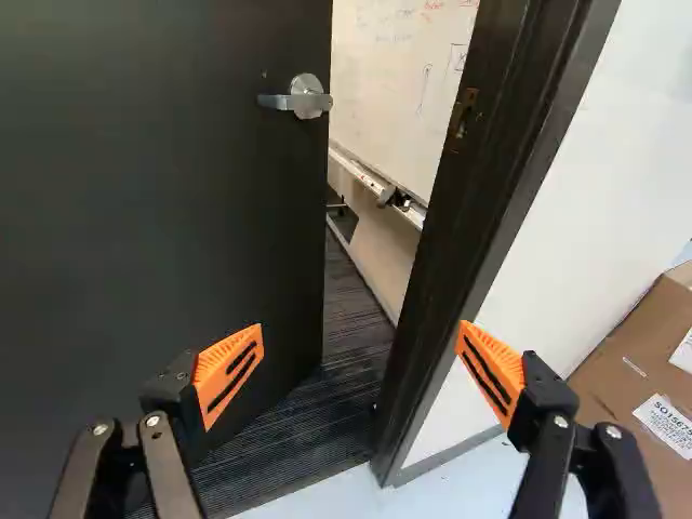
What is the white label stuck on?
The brown cardboard box

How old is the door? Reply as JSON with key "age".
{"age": "can't tell from the photo"}

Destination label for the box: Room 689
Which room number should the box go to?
The box should go to room 689.

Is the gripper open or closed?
Wide open

What distance is the whiteboard near (406, 76) from the camera at in centimetres?
87.6

Distance of the black door near (162, 205) relative to the point at (539, 216) in centimetres?
56.1

